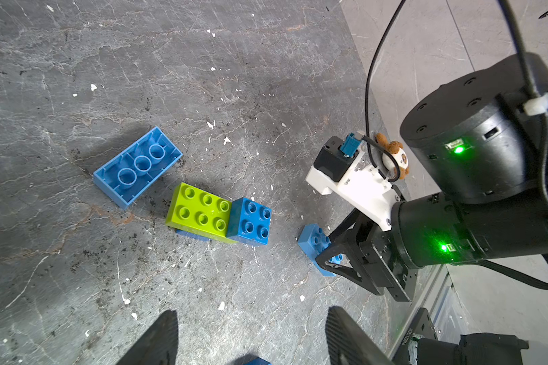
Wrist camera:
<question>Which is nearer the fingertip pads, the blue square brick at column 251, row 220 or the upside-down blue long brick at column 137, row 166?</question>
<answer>the blue square brick</answer>
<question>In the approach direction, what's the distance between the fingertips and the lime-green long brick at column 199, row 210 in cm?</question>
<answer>10.0 cm</answer>
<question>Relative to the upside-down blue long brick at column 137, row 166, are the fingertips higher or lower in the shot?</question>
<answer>lower</answer>
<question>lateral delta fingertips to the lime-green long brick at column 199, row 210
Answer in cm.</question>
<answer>4.3 cm to the left</answer>
